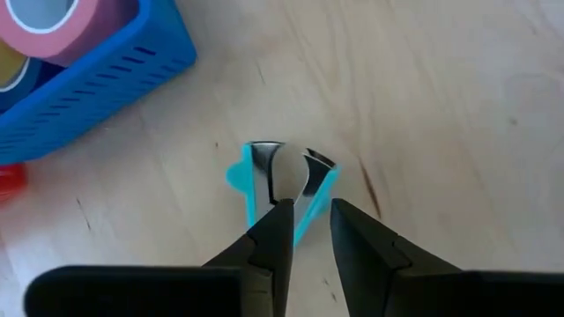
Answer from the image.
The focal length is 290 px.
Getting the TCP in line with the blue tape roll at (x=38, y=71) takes 13.7 centimetres to the left and 4.9 centimetres up.
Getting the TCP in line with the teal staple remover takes 2.7 centimetres to the left and 0.2 centimetres up.
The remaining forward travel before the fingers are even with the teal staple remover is 3.1 centimetres.
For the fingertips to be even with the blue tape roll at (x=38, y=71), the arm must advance 5.6 centimetres.
